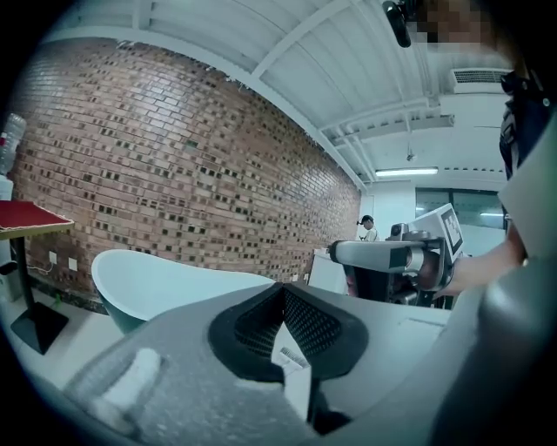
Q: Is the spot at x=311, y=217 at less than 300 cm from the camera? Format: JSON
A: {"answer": true}
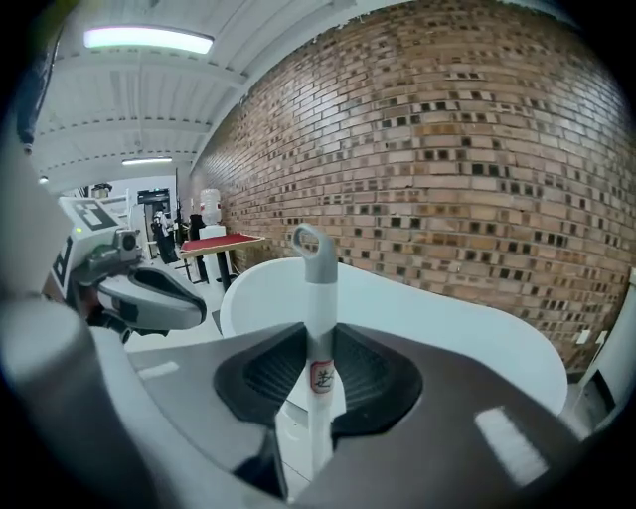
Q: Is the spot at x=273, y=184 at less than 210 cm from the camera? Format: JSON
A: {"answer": true}
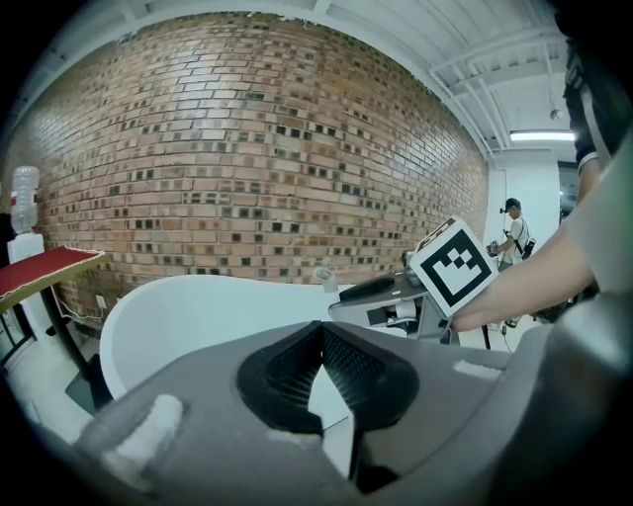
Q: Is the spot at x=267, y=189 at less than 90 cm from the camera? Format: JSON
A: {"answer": true}
